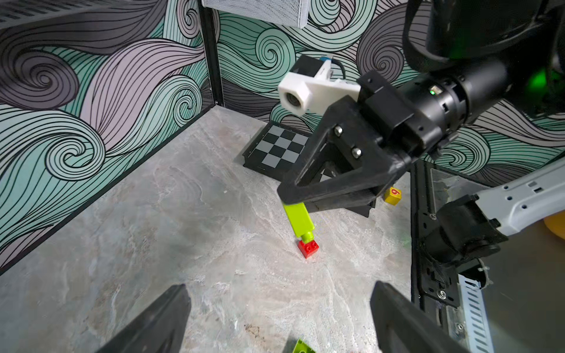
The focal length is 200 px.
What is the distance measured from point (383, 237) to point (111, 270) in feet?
1.869

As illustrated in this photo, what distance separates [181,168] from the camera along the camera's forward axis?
54.8 centimetres

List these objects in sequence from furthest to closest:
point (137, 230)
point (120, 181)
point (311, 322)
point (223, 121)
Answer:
point (223, 121), point (120, 181), point (137, 230), point (311, 322)

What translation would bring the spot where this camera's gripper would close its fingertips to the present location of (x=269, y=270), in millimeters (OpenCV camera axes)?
(-19, 119, 302)

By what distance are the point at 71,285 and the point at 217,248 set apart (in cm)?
25.7

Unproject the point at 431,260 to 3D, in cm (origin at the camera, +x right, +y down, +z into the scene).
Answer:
(32.8, 16.2, 42.4)

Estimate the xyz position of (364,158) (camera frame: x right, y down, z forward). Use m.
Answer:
(0.061, -0.014, 0.141)

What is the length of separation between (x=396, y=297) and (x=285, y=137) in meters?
0.549

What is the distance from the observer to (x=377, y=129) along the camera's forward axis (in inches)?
5.62

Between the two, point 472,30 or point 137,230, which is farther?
point 137,230

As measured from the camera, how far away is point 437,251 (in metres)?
0.413

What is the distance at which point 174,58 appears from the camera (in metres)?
0.590

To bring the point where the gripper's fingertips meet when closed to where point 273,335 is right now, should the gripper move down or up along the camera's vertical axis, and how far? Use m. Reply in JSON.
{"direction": "down", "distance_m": 0.194}

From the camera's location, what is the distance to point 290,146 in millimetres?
582

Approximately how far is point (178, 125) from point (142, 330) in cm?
71.6

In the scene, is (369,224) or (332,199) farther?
(369,224)

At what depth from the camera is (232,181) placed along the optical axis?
1.749 feet

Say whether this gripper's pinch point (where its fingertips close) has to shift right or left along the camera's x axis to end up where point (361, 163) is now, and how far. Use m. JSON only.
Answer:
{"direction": "right", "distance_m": 0.059}

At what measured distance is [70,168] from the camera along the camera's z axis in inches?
17.27

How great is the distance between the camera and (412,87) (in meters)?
0.151

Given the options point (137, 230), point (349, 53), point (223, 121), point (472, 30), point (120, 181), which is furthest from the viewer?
point (223, 121)

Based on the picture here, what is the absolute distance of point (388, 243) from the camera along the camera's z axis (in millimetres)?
453

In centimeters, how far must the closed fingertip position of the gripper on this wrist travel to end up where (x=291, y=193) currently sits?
7.3

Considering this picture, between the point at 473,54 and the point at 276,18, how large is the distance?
1.579 ft

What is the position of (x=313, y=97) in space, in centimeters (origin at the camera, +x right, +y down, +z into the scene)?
(3.6, -8.0, 20.7)

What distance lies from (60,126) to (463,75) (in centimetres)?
63.9
